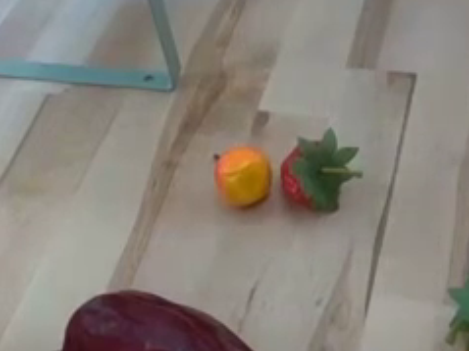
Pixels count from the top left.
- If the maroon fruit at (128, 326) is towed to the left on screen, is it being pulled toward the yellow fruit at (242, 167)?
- No.
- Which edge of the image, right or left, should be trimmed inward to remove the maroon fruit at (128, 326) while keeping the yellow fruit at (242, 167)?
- Left.
